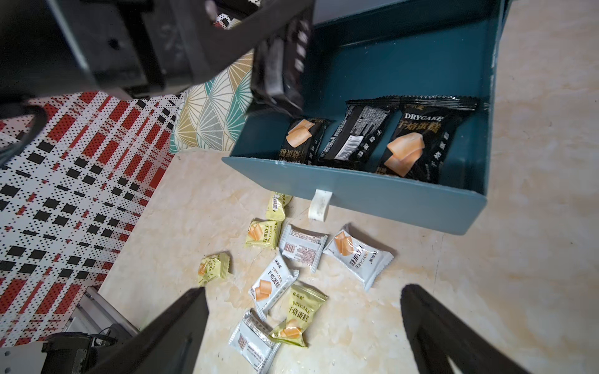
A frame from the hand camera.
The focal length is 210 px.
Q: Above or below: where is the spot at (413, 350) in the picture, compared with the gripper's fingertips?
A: Below.
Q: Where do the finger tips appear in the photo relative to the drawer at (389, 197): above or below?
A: Below.
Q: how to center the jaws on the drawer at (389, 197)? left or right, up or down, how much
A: Right by 5.3 cm / up by 2.3 cm.
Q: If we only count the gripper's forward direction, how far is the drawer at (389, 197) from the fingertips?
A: 5.0 cm.
